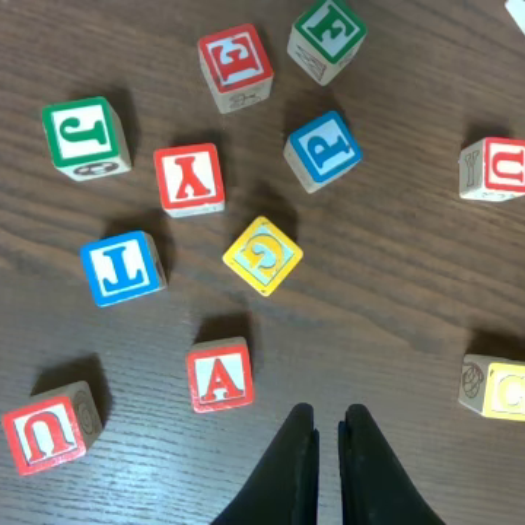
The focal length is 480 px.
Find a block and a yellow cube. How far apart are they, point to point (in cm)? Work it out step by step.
Block: at (51, 428), depth ≈ 21.6 cm
Yellow cube: at (261, 257), depth ≈ 23.7 cm
Offset in the image plane ≈ 12.3 cm
Depth offset = 23.7 - 21.6 = 2.1 cm
Total distance = sqrt(offset in the image plane^2 + depth offset^2) = sqrt(12.3^2 + 2.1^2) = 12.5 cm
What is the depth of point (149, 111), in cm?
25.8
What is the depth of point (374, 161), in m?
0.282
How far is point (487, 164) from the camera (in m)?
0.263
